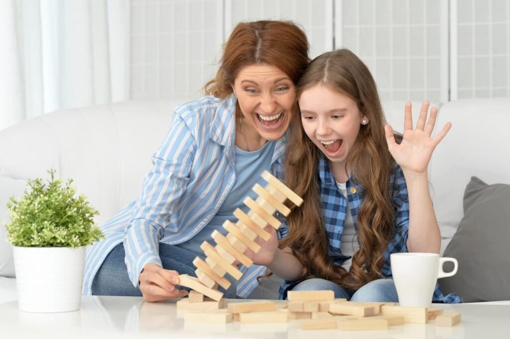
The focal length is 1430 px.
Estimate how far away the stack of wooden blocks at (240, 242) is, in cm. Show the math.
Edge pixels: (284, 184), (193, 290)
Real size ≈ 23.1 cm
Size in the image = sqrt((284 - 193)^2 + (290 - 184)^2) = 140 px
Depth = focal length * real size / size in the image = 1430 * 23.1 / 140 = 235.9 cm
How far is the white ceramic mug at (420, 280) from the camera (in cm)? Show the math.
Edge pixels: (391, 270), (457, 270)
Real size ≈ 11.0 cm
Size in the image = 457 - 391 = 66 px
Depth = focal length * real size / size in the image = 1430 * 11.0 / 66 = 238.3 cm
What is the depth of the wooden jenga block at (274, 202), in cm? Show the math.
Edge pixels: (253, 188), (288, 213)
Real size ≈ 7.1 cm
Size in the image = sqrt((288 - 253)^2 + (213 - 188)^2) = 43 px
Depth = focal length * real size / size in the image = 1430 * 7.1 / 43 = 236.1 cm
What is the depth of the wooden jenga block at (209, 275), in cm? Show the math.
Edge pixels: (193, 261), (228, 288)
Real size ≈ 7.4 cm
Size in the image = sqrt((228 - 193)^2 + (288 - 261)^2) = 44 px
Depth = focal length * real size / size in the image = 1430 * 7.4 / 44 = 240.5 cm
